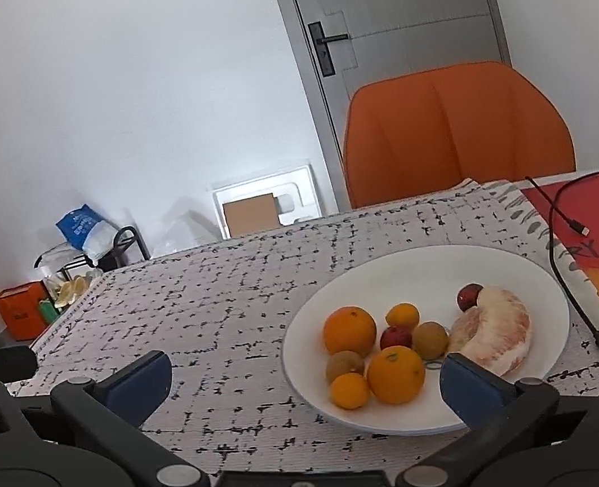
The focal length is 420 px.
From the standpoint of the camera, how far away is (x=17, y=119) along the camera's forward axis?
1826mm

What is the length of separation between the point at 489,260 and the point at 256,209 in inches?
62.25

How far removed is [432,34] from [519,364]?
1.62m

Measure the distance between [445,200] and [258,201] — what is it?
1.37 meters

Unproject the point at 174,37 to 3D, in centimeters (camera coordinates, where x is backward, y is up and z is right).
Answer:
(-162.5, 90.0, -54.5)

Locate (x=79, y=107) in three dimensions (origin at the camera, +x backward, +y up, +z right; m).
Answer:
(-1.793, 0.673, -1.078)

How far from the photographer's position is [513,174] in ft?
2.50

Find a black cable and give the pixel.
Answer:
[562, 282]

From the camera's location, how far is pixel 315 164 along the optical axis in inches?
70.88

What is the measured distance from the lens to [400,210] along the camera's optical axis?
0.55 m

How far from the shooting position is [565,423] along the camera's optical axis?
7.0cm

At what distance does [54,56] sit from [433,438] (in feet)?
7.26

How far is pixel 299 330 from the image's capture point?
31.8 cm

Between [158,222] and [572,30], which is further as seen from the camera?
[158,222]

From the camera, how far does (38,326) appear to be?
216.1 cm

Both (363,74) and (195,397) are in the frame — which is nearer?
(195,397)

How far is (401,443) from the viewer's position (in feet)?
0.76

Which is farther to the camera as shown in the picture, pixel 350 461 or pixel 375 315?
pixel 375 315
